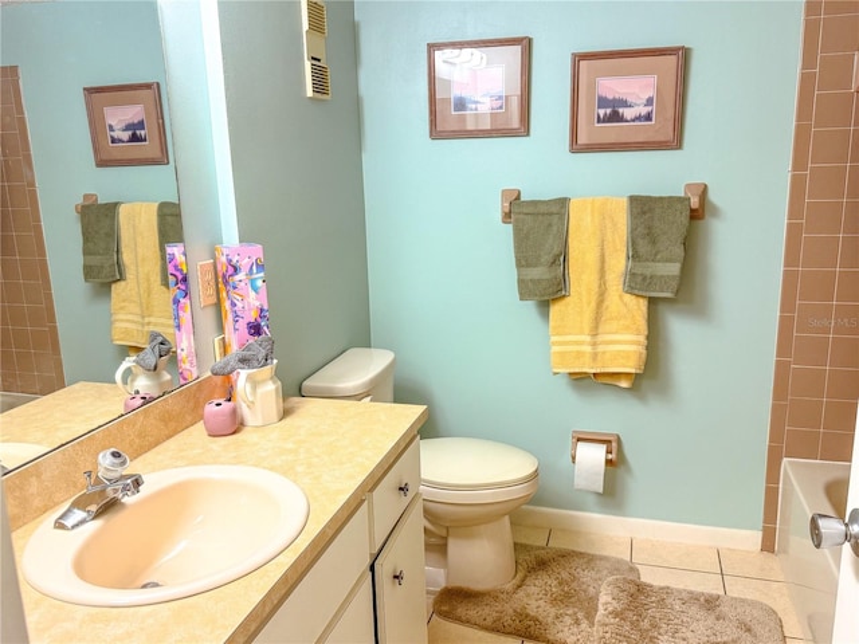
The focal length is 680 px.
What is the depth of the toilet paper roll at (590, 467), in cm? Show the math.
Edges: (591, 442), (588, 491)
Actual span ~ 18.5 cm
Span in the image = sqrt((591 - 588)**2 + (491 - 442)**2) = 49 px
Distance = focal length * actual span / span in the image = 680 * 18.5 / 49 = 256.7 cm
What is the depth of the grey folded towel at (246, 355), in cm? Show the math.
Edges: (211, 373), (274, 342)
Actual span ~ 17.0 cm
Span in the image = sqrt((274 - 211)**2 + (373 - 342)**2) = 70 px
Distance = focal length * actual span / span in the image = 680 * 17.0 / 70 = 165.1 cm
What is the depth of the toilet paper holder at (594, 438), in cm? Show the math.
Edges: (570, 449), (620, 449)
Actual span ~ 18.9 cm
Span in the image = 620 - 570 = 50 px
Distance = focal length * actual span / span in the image = 680 * 18.9 / 50 = 257.0 cm
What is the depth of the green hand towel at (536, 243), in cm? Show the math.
Edges: (539, 199), (539, 301)
Actual span ~ 36.1 cm
Span in the image = 301 - 199 = 102 px
Distance = focal length * actual span / span in the image = 680 * 36.1 / 102 = 240.7 cm
